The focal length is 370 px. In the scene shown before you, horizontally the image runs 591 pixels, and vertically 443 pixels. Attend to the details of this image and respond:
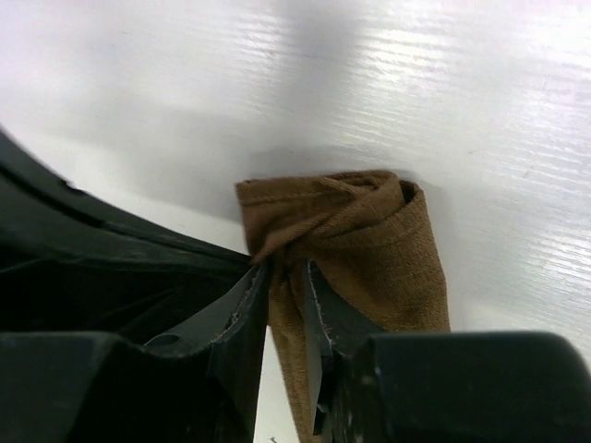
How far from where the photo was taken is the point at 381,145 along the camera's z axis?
150 mm

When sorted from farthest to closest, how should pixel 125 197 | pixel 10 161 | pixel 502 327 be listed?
pixel 125 197 > pixel 502 327 > pixel 10 161

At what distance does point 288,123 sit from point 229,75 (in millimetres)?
37

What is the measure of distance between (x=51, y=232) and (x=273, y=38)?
0.376ft

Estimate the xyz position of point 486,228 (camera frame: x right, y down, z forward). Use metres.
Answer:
(0.074, 0.002, 0.142)

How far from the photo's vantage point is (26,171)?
10.7cm

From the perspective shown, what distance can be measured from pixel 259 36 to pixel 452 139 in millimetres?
92

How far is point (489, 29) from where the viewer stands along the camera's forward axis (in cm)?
12.0

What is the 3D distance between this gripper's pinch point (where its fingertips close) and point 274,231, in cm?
2.2

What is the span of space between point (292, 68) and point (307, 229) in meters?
0.07

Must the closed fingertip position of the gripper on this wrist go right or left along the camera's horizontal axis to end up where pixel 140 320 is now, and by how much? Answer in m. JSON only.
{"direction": "left", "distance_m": 0.051}

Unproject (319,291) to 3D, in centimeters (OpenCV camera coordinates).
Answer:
(0.7, 2.0, 11.0)

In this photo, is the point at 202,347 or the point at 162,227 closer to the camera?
the point at 202,347

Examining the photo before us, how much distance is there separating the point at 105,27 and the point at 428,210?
19.1 centimetres

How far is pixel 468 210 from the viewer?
0.469 feet

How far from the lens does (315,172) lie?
0.548ft

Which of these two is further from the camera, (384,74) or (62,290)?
(384,74)

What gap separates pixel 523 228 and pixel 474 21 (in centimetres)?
7.6

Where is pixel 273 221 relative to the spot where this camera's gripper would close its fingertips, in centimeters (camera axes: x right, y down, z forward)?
(-0.5, -2.0, 1.5)

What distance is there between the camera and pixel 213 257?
141 mm

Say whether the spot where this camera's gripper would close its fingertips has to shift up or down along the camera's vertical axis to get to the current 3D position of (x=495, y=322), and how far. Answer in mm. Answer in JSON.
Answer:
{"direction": "down", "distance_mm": 22}

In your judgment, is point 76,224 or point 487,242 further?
point 487,242

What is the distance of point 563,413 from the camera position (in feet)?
0.10

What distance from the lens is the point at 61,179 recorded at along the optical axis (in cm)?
11.9

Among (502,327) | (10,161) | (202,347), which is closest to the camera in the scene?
(202,347)

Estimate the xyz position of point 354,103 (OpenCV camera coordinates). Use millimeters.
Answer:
(23, -49, 149)

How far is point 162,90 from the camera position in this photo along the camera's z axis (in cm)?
19.1
